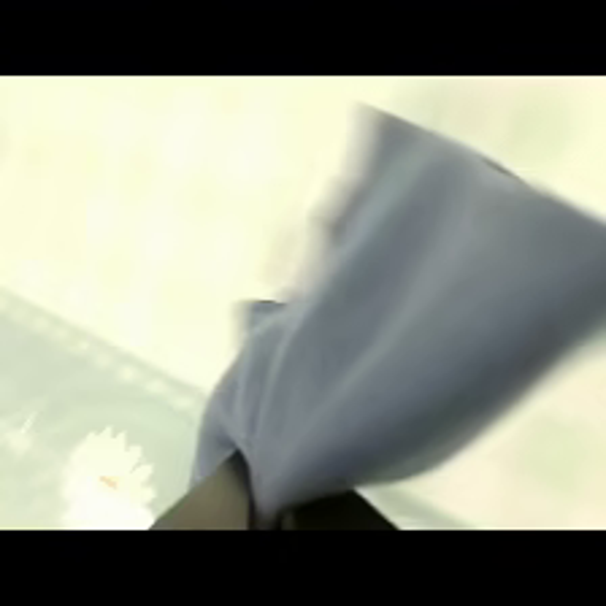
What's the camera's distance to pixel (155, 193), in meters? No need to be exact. 0.53
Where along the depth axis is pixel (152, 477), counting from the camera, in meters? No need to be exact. 0.54
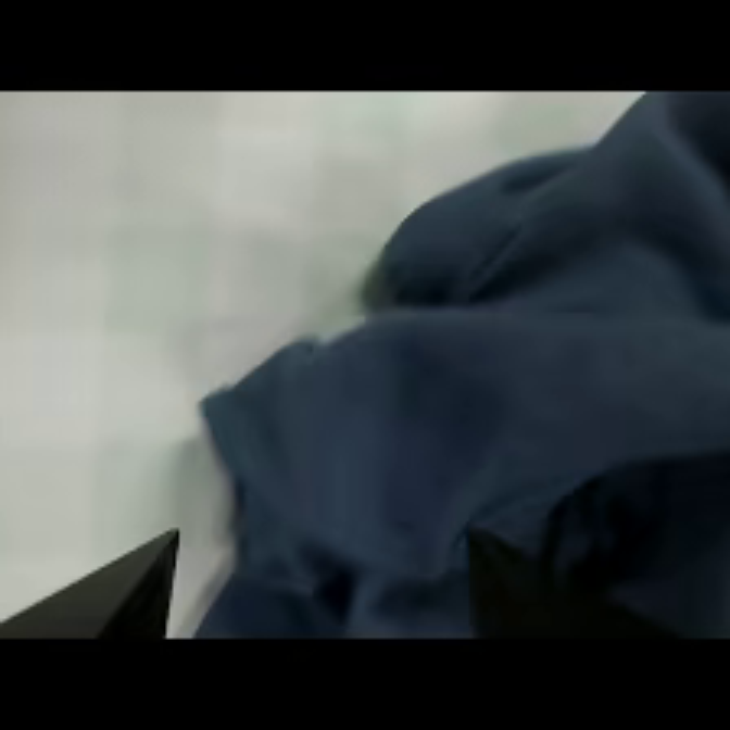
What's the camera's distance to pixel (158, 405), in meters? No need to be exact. 0.31
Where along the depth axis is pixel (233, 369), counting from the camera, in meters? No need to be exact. 0.32
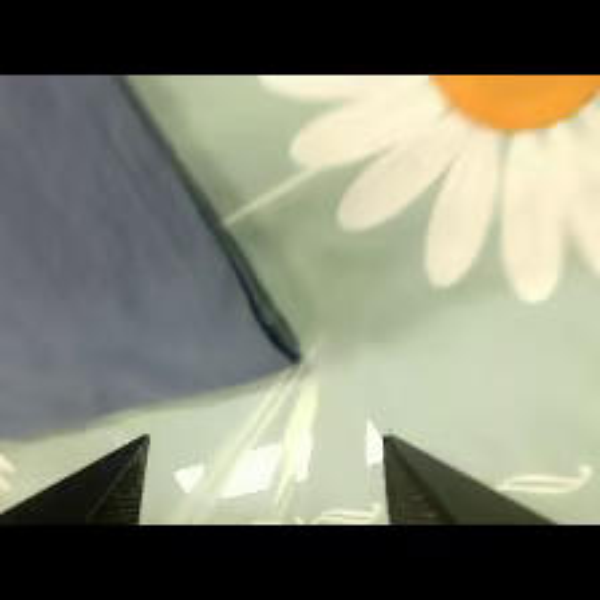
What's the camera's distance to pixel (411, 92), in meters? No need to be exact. 0.16
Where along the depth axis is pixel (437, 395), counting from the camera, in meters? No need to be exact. 0.20
